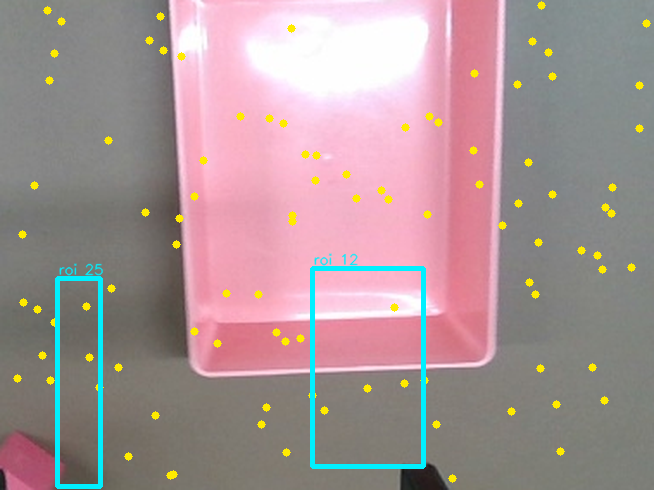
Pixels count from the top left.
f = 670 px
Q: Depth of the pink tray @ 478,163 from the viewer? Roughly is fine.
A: 22in, roughly.
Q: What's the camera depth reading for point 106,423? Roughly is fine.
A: Somewhere near 25in.
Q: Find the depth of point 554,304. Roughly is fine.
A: Roughly 26in from the viewpoint.
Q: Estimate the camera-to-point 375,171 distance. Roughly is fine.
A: 24in, roughly.
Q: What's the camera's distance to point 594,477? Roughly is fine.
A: Somewhere near 28in.
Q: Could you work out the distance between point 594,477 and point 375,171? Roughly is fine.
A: Straight line: 15in.
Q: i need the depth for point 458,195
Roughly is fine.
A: 23in from the camera.
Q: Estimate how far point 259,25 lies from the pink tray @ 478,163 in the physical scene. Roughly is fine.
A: That's roughly 9in.
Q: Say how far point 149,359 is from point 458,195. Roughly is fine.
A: About 13in, straight-line.
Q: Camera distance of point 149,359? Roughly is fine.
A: It's roughly 25in from the lens.
